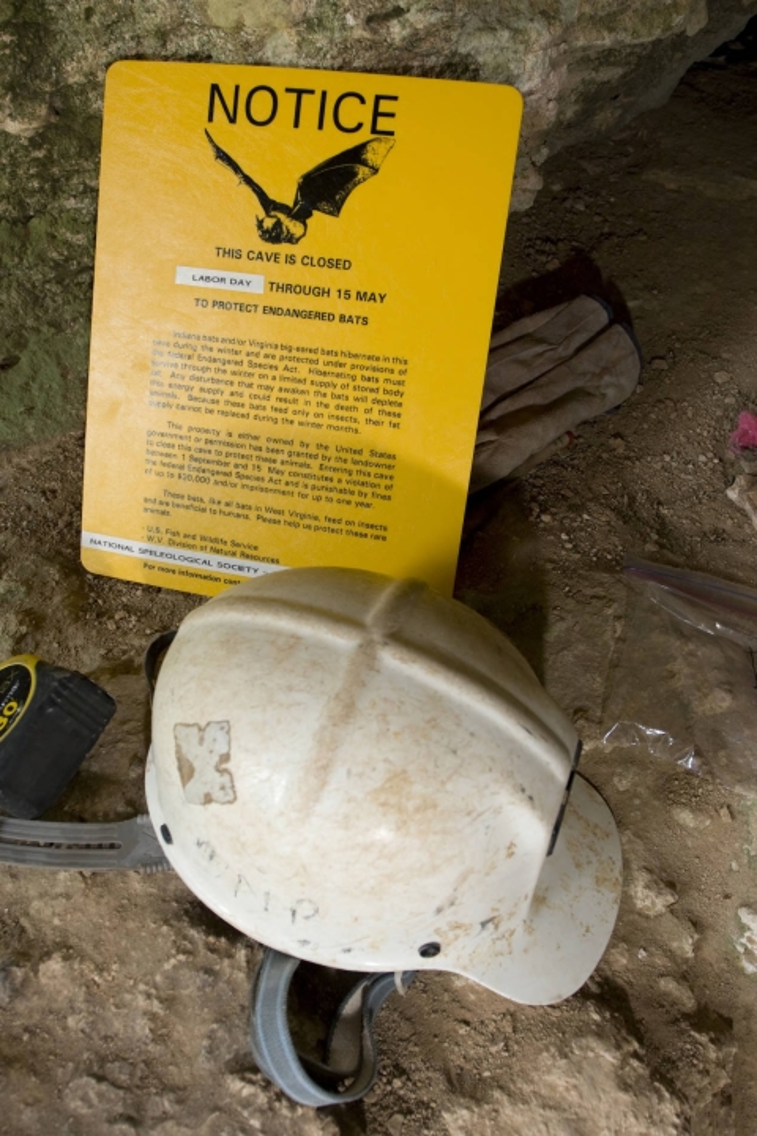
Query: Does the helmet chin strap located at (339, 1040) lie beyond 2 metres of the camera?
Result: nope
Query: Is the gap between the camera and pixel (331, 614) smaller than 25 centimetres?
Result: nope
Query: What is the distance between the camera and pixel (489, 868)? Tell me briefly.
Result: The distance from the camera to pixel (489, 868) is 55.3 centimetres.
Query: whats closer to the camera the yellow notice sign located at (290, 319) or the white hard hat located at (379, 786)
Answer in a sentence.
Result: Measured from the camera, the closer of the yellow notice sign located at (290, 319) and the white hard hat located at (379, 786) is the white hard hat.
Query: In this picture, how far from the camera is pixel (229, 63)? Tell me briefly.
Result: The distance from the camera to pixel (229, 63) is 68.4 centimetres.
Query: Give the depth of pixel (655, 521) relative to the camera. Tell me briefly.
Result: From the lens, pixel (655, 521) is about 79.0 centimetres away.
